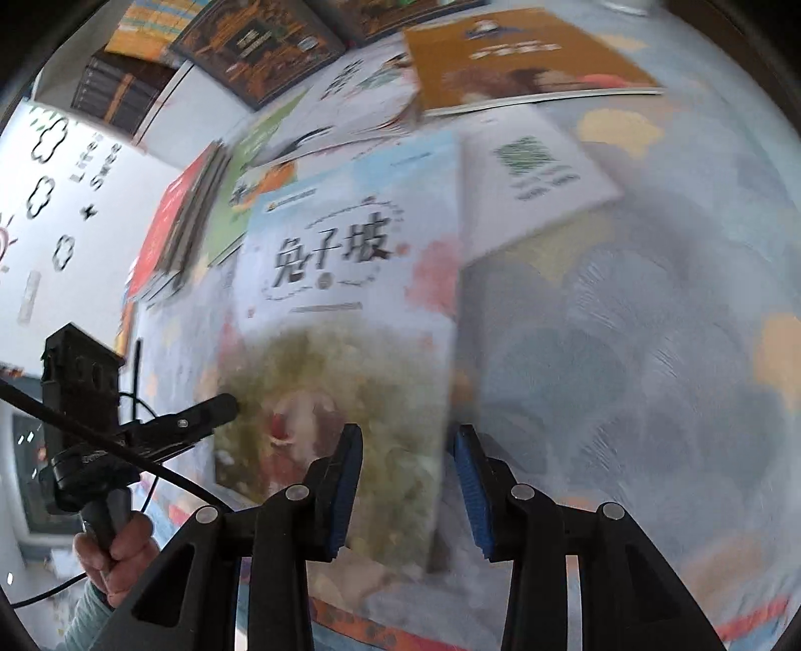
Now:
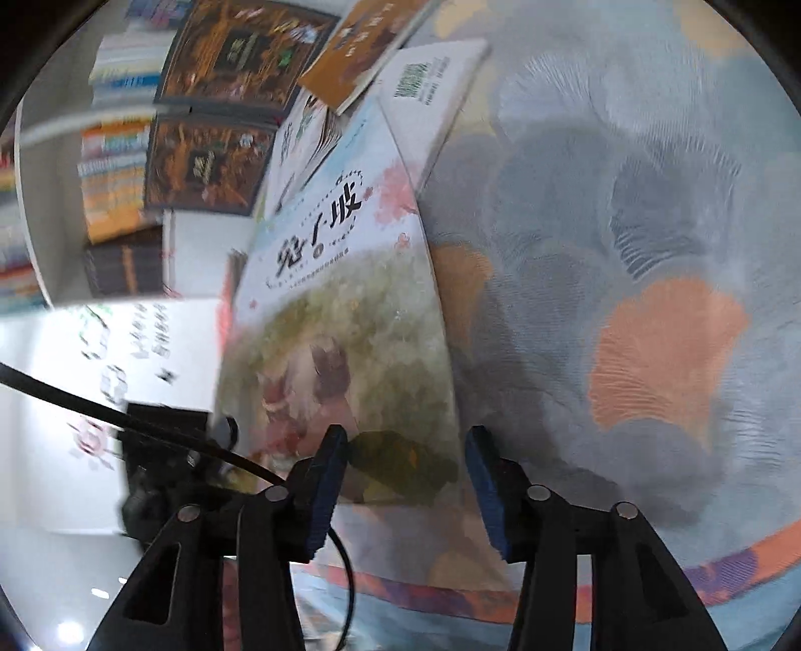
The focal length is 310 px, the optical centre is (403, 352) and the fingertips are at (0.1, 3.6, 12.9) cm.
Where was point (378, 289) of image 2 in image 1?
[389, 378]
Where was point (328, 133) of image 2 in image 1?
[397, 123]
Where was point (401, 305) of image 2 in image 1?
[409, 411]
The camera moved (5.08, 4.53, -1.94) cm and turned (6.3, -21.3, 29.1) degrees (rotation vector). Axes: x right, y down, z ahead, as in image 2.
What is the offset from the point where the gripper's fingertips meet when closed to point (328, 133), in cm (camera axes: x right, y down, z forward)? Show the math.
Match in image 1: (397, 123)
Lens distortion: large, but it mostly cancels out here
Corrected for the turn = (397, 123) rotated by (-6.3, 21.3, -29.1) degrees = (410, 173)
Disparity in x = 410 - 328 = 82 px
Pixels from centre = 410 - 403 = 7 px
Depth = (focal length * move right - pixels from centre * move ahead) / disparity = (310 * 5.08 - 7 * (-1.94)) / 82 = (1574.8 - (-13.58)) / 82 = 1588.38 / 82 = 19.4 cm
Right of the camera: about -5.9 cm
Down from the camera: about -17.4 cm
Offset = (right, down, depth) - fingertips = (-5.9, -17.4, 19.4) - (0.1, 3.6, 12.9) = (-6.0, -21.0, 6.5) cm
Would closing now pinch that exact spot? no
